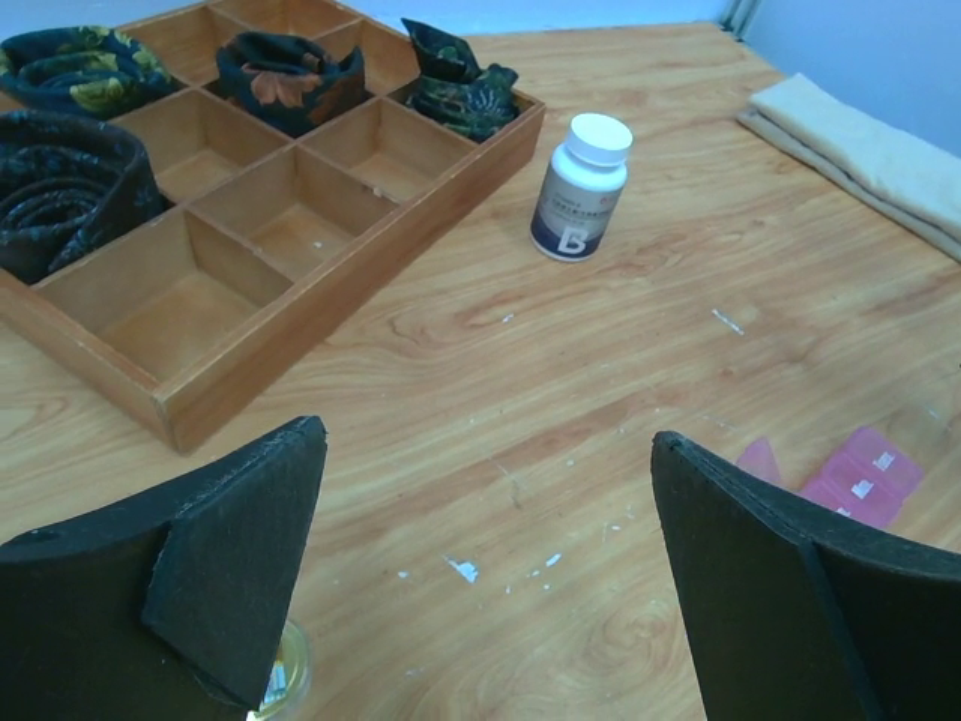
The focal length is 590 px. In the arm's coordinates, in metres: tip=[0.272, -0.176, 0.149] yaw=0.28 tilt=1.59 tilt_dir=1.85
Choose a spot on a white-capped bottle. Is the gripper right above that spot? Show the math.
White-capped bottle: at (586, 179)
Going straight down, the gripper lands at: (434, 613)
Gap right in the picture ≈ 0.066 m
Gap up in the picture ≈ 0.238 m
Picture right, in the arm's axes = (cos(yaw), sin(yaw)) = (cos(0.28), sin(0.28)) = (0.961, 0.276)
Picture up, in the arm's axes = (-sin(yaw), cos(yaw)) = (-0.276, 0.961)
Move = gap right × picture right + gap up × picture up = 0.066 × (0.961, 0.276) + 0.238 × (-0.276, 0.961) = (-0.002, 0.247) m
Target = tip + move = (0.272, -0.176) + (-0.002, 0.247) = (0.270, 0.071) m
Length of the move = √((-0.002)² + 0.247²) = 0.247 m
Lined up (within 0.02 m)? 0.247 ≥ 0.02, so no
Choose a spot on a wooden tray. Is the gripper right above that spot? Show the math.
Wooden tray: at (185, 316)
Going straight down, the gripper lands at: (434, 613)
Gap right in the picture ≈ -0.149 m
Gap up in the picture ≈ 0.141 m
Picture right, in the arm's axes = (cos(yaw), sin(yaw)) = (cos(0.28), sin(0.28)) = (0.961, 0.276)
Picture up, in the arm's axes = (-sin(yaw), cos(yaw)) = (-0.276, 0.961)
Move = gap right × picture right + gap up × picture up = -0.149 × (0.961, 0.276) + 0.141 × (-0.276, 0.961) = (-0.182, 0.094) m
Target = tip + move = (0.272, -0.176) + (-0.182, 0.094) = (0.090, -0.082) m
Length of the move = √((-0.182)² + 0.094²) = 0.205 m
Lined up (within 0.02 m)? 0.205 ≥ 0.02, so no
